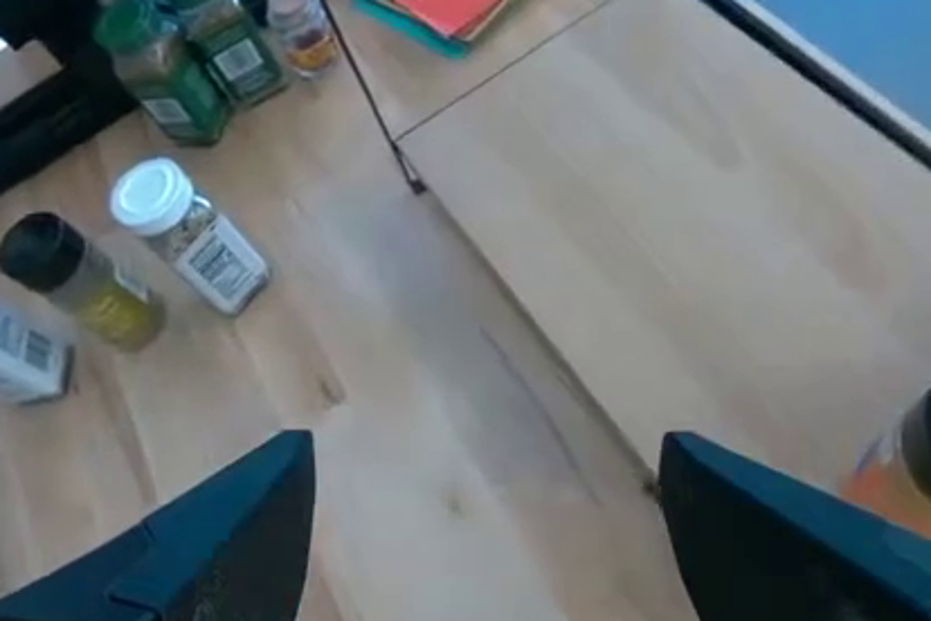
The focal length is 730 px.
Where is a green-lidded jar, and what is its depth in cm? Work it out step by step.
Position in the image: (167, 82)
Edges: (131, 93), (192, 54)
Size in pixels = √((192 - 131)² + (93 - 54)²) = 72 px
Physical size ≈ 5.1 cm
Depth = focal length × physical size / size in pixels = 730 × 5.1 / 72 = 51.7 cm
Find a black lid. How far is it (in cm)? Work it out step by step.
Position in the image: (41, 246)
Edges: (8, 229), (73, 273)
Size in pixels = √((73 - 8)² + (273 - 229)²) = 78 px
Physical size ≈ 4.3 cm
Depth = focal length × physical size / size in pixels = 730 × 4.3 / 78 = 40.2 cm
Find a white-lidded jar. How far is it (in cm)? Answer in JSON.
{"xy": [163, 210], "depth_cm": 39.4}
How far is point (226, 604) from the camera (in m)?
0.071
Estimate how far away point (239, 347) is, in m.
0.472
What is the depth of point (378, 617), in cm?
37.5
